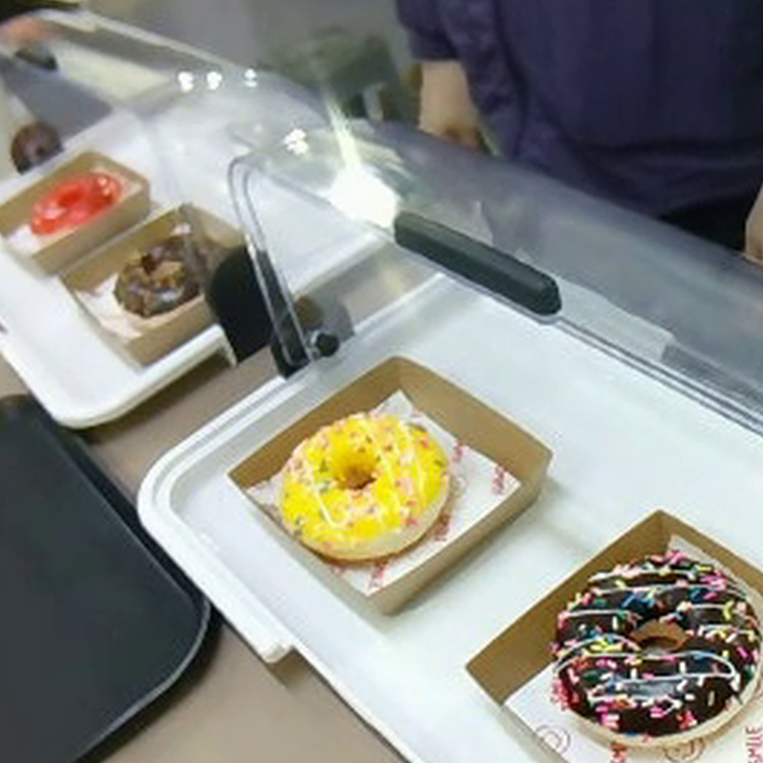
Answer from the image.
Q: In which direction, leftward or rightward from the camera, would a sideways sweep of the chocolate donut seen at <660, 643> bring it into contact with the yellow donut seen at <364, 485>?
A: leftward
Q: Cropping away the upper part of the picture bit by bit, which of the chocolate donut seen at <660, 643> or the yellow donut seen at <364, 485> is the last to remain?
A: the chocolate donut
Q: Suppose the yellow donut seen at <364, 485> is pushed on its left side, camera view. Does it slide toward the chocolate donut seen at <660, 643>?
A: yes
